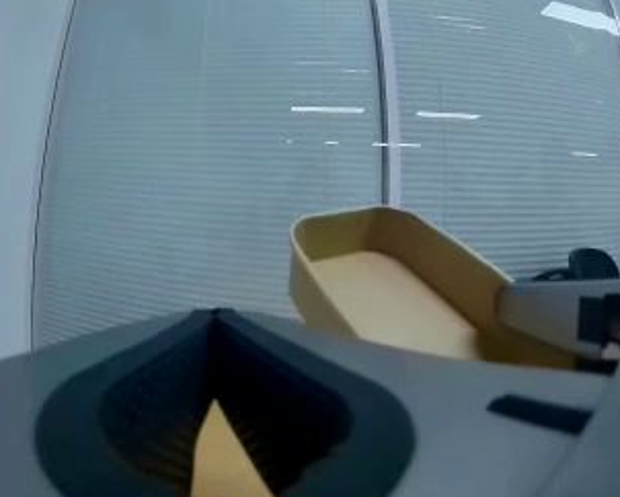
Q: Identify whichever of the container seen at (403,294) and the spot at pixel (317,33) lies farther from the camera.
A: spot at pixel (317,33)
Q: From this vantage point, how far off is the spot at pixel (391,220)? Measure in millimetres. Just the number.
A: 234
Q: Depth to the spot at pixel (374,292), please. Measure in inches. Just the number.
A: 8.4
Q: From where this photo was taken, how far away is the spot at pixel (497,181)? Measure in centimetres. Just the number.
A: 80.8
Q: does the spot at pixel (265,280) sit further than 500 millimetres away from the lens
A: Yes
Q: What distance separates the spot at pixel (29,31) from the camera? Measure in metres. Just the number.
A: 0.524
